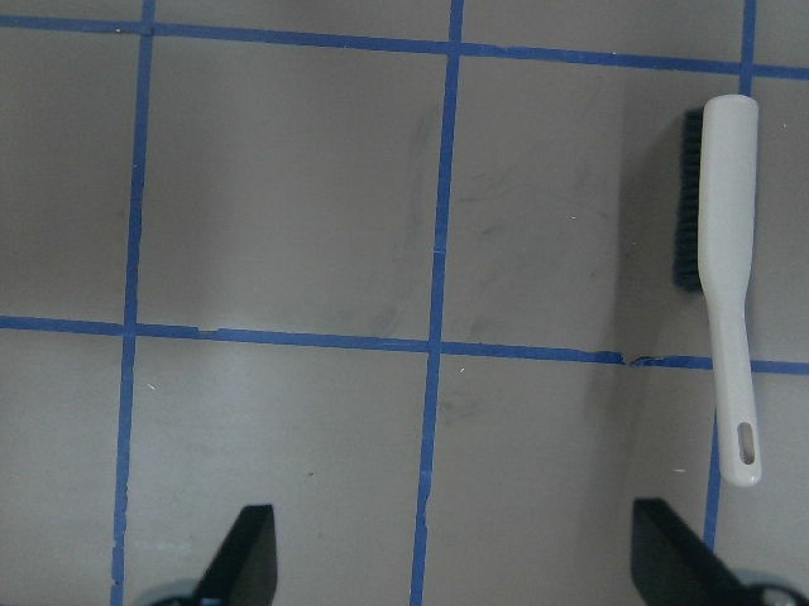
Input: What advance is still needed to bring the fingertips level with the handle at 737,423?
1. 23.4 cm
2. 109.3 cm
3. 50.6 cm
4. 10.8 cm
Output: 1
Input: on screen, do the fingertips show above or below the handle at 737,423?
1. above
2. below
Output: 2
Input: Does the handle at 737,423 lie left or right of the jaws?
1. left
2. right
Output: 2
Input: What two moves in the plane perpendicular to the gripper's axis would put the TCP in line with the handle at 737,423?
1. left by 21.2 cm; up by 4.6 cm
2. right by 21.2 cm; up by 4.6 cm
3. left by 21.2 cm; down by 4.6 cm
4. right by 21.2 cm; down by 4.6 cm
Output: 4
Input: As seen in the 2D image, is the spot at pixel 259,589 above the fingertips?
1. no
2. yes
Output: 1
